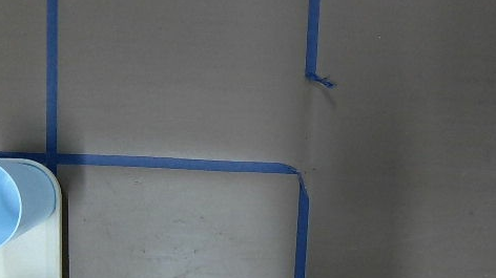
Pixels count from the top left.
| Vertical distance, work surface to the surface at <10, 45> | 0.0 centimetres |
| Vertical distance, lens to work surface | 45.8 centimetres |
